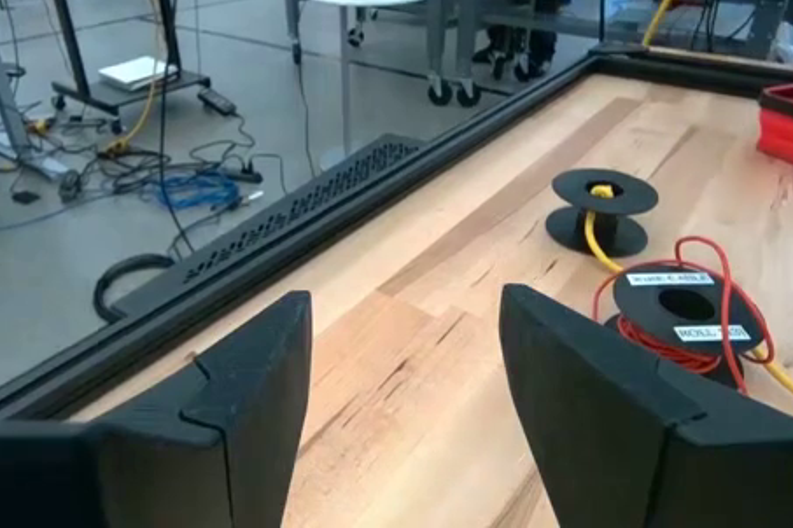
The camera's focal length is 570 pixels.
remaining gripper advance to the small black spool at pixel x=620, y=233 ... 10.6 in.
the labelled disc at pixel x=636, y=196 offset from fingertips along pointing direction ... 10.1 in.
end effector lateral offset to the labelled disc at pixel x=636, y=196 ... Right 6.8 in.
the small black spool at pixel x=620, y=233 lateral side vs the fingertips ... Right.
